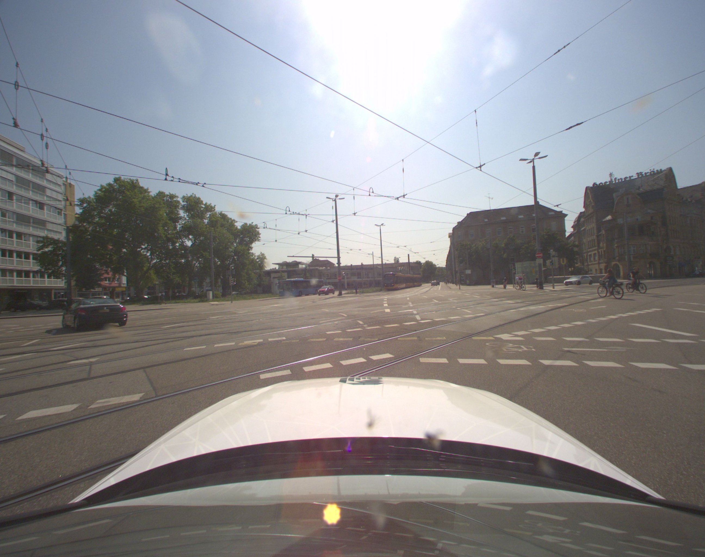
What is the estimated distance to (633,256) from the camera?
50613 millimetres

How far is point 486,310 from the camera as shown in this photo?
11812 millimetres

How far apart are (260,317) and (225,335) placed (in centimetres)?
518

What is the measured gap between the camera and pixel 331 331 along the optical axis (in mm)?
8099

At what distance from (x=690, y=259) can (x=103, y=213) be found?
125m

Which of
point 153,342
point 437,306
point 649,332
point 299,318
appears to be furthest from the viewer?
point 437,306

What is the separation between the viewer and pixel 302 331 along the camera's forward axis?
27.9 ft

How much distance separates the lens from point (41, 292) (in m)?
42.7

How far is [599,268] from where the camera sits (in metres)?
74.8

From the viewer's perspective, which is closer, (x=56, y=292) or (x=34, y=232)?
(x=34, y=232)

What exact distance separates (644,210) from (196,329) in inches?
3509

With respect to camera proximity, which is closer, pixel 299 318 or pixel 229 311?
pixel 299 318

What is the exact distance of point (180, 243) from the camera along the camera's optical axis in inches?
1970

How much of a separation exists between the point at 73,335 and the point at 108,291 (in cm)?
6252

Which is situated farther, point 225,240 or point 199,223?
point 225,240

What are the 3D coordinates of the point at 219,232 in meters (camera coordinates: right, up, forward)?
(-26.28, 8.44, 50.36)

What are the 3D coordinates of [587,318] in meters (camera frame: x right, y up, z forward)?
(7.71, -1.37, 8.84)

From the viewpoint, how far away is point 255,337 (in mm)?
7802

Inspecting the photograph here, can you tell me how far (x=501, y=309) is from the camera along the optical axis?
11.9 meters

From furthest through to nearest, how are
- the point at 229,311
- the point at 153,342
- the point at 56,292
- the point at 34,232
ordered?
the point at 56,292, the point at 34,232, the point at 229,311, the point at 153,342

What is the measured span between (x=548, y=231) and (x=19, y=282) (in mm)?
91155

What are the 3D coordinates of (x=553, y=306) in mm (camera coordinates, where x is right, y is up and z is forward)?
(9047, -1349, 12170)

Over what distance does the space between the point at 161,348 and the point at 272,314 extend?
26.4ft
